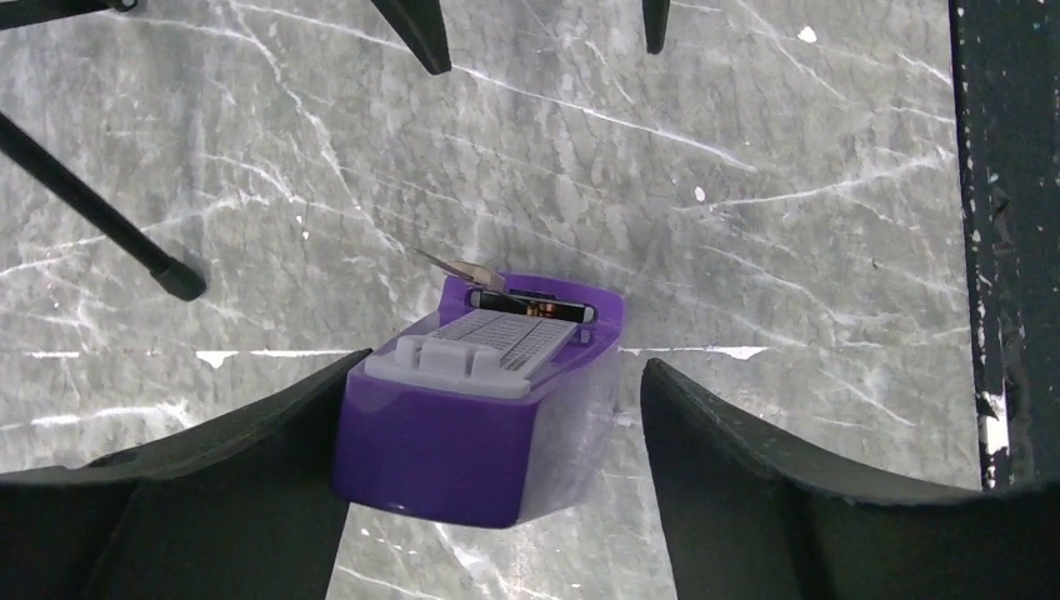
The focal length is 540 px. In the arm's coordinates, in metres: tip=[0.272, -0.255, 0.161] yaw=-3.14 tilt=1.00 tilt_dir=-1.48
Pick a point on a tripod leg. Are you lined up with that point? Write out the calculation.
Tripod leg: pixel (181, 281)
Spot straight below the gripper: (506, 366)
Gap right in the image: about -0.212 m
Gap up in the image: about 0.043 m
Image right, in the arm's axes = (cos(yaw), sin(yaw)) = (cos(-3.14), sin(-3.14)) = (-1.000, -0.002)
Image up, in the arm's axes = (-sin(yaw), cos(yaw)) = (0.002, -1.000)
Move = gap right * image right + gap up * image up = -0.212 * (-1.000, -0.002) + 0.043 * (0.002, -1.000) = (0.212, -0.043) m
Goal = tip + move = (0.272, -0.255) + (0.212, -0.043) = (0.484, -0.298) m
Distance to move = sqrt(0.212^2 + (-0.043)^2) = 0.216 m
Lined up (within 0.02 m)? 0.216 >= 0.02, so no
